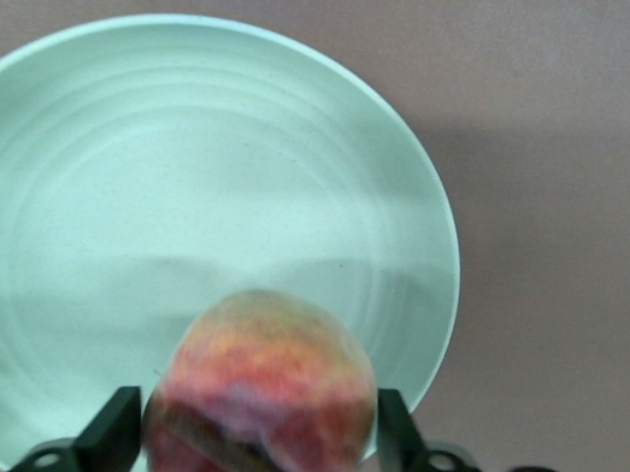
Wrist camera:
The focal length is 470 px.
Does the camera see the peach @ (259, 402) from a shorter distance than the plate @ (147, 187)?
yes
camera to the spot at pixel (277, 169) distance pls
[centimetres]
Approximately 19.0 centimetres.
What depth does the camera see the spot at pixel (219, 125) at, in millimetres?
Roughly 181 millimetres from the viewpoint.
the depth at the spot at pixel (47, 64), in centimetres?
The depth is 15.1 centimetres.
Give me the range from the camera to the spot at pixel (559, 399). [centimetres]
Maybe 25.6 centimetres.
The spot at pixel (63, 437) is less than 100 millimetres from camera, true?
no
